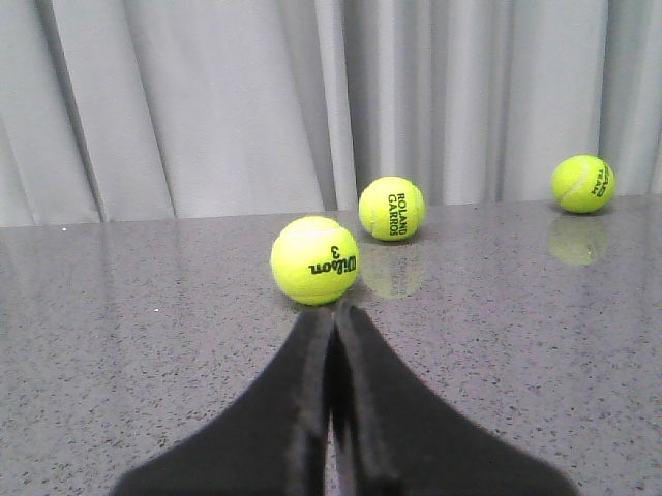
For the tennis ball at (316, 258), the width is 0.066 metres.
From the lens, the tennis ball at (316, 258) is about 0.366 metres away.
